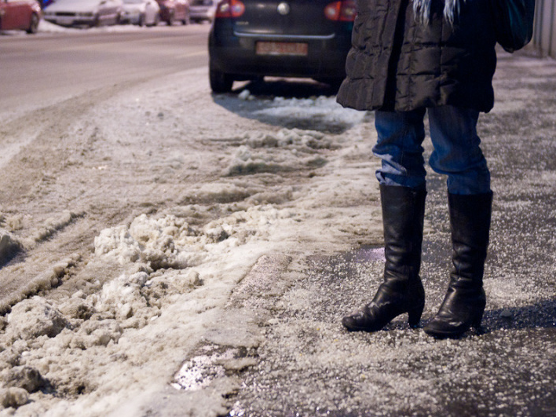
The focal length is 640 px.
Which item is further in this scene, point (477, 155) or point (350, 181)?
point (350, 181)

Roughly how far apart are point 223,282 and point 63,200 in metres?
1.78

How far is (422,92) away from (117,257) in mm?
1681

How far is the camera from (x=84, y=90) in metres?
8.21

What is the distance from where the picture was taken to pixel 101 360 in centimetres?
217

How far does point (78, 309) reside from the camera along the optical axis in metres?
2.53

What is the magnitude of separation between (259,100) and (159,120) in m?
1.69

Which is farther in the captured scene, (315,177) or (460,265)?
(315,177)

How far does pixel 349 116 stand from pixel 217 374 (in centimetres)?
508

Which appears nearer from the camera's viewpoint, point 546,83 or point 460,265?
point 460,265

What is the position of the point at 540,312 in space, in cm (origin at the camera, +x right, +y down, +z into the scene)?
(100, 40, 243)

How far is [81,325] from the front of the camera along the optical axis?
7.90 feet

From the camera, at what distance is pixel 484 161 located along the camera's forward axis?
2.29 meters

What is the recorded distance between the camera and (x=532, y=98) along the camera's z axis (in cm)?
800

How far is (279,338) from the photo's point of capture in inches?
89.4

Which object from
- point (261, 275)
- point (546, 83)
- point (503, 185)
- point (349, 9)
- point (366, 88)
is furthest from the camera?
point (546, 83)

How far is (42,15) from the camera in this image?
73.6 ft

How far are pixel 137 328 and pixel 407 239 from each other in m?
1.06

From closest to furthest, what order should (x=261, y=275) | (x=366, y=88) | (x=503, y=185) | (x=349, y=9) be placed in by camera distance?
(x=366, y=88) → (x=261, y=275) → (x=503, y=185) → (x=349, y=9)

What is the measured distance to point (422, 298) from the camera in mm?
2370

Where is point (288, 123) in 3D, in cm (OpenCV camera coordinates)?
(11, -86, 648)

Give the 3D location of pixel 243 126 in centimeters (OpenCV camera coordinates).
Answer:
(-34, -81, 633)

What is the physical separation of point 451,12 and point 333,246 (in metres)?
1.45
